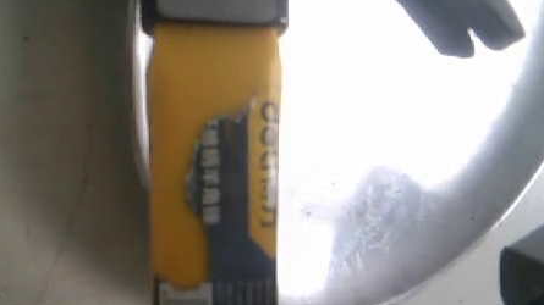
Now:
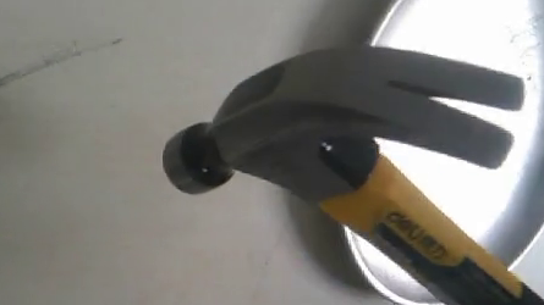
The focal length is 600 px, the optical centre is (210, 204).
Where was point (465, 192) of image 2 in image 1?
[411, 137]
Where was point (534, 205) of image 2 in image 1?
[523, 146]
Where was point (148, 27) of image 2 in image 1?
out of view
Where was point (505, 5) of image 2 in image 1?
out of view
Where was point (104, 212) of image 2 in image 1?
out of view
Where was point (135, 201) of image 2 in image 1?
out of view
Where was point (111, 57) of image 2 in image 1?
out of view
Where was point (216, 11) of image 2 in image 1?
out of view
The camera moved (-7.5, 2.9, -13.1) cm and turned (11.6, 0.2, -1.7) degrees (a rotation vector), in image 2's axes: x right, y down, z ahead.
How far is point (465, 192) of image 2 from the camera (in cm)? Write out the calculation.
Match in image 1: (411, 137)
Lens distortion: small
Without the rotation = (411, 137) rotated by (-11.6, -0.2, 1.7) degrees = (409, 265)
Shift in y = 265 - 192 = 73 px
Pixels from centre = 265 - 204 = 61 px
Depth = (focal length * move down - pixels from centre * move ahead) / shift = (600 * 2.9 - 61 * (-13.1)) / 73 = (1740 - (-799.1)) / 73 = 2539.1 / 73 = 34.8 cm
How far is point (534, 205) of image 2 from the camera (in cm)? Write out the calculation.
Match in image 1: (523, 146)
Lens distortion: small
Without the rotation = (523, 146) rotated by (-11.6, -0.2, 1.7) degrees = (521, 277)
Shift in y = 277 - 205 = 72 px
Pixels from centre = 277 - 204 = 73 px
Depth = (focal length * move down - pixels from centre * move ahead) / shift = (600 * 2.9 - 73 * (-13.1)) / 72 = (1740 - (-956.3)) / 72 = 2696.3 / 72 = 37.4 cm
